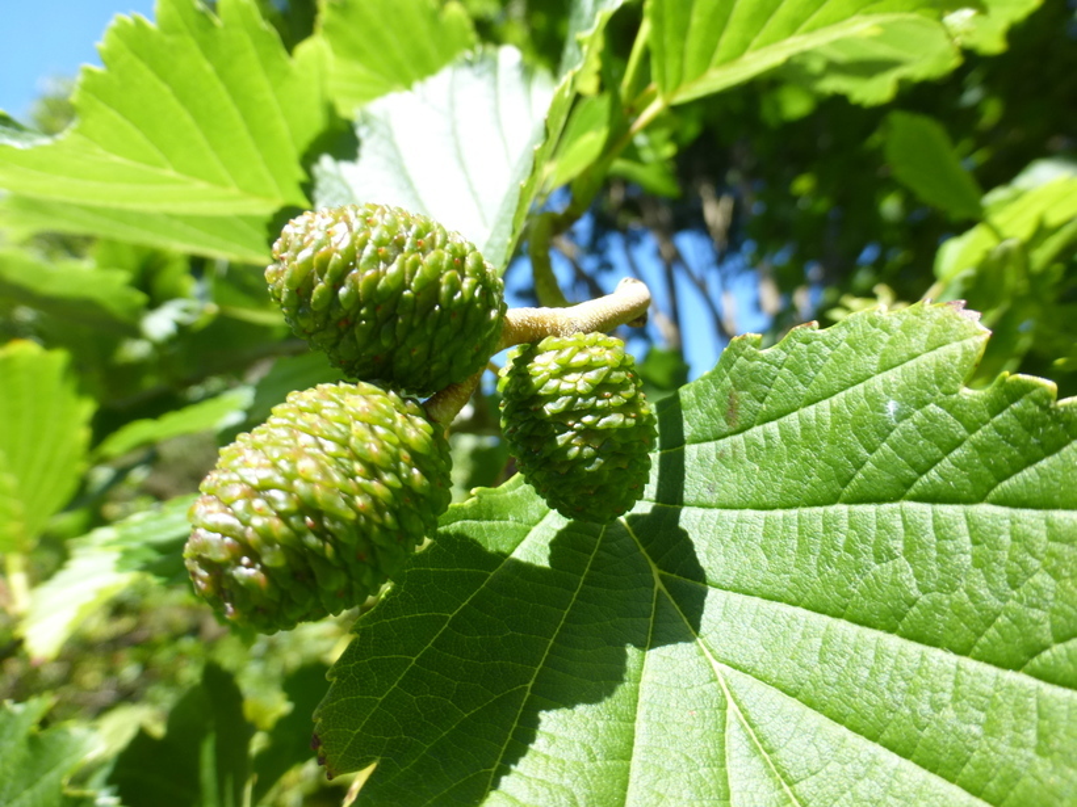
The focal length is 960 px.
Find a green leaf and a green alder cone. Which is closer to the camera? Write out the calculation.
Green leaf: pixel (449, 150), depth ~ 12.3 cm
Green alder cone: pixel (318, 505), depth ~ 6.9 cm
Comparison: 6.9 < 12.3
Closer: green alder cone
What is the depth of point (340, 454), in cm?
7.2
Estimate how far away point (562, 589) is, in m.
0.09
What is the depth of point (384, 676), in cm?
8.2
